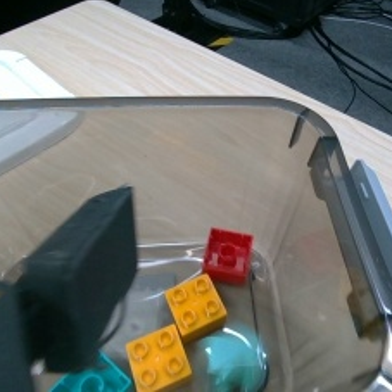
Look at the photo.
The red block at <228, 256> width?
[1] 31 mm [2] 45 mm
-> 1
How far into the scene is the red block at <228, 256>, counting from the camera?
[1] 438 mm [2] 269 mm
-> 2
